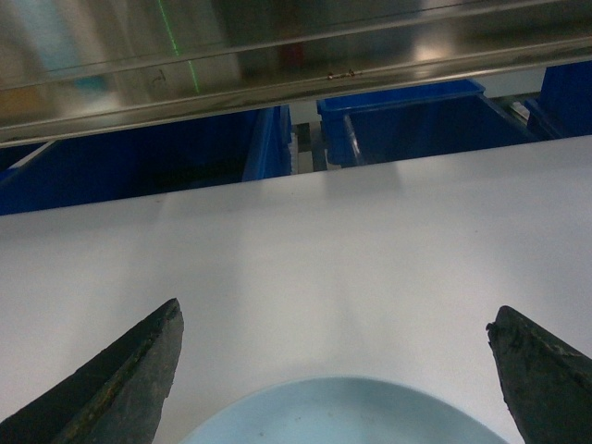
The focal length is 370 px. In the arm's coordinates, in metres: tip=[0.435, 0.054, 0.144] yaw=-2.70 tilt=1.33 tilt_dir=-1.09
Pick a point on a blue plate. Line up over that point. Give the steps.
Blue plate: pixel (342, 411)
Spot straight below the gripper: (351, 425)
Offset right in the image: about -0.003 m
Offset up in the image: about 0.006 m
Image right, in the arm's axes = (cos(yaw), sin(yaw)) = (cos(-2.70), sin(-2.70)) = (-0.904, -0.427)
Image up, in the arm's axes = (-sin(yaw), cos(yaw)) = (0.427, -0.904)
Move = offset right * image right + offset up * image up = -0.003 * (-0.904, -0.427) + 0.006 * (0.427, -0.904) = (0.005, -0.004) m
Goal = tip + move = (0.435, 0.054) + (0.005, -0.004) = (0.440, 0.050) m
Distance to move = sqrt(0.005^2 + (-0.004)^2) = 0.006 m
Already lined up (within 0.02 m)? 0.006 < 0.02, so yes
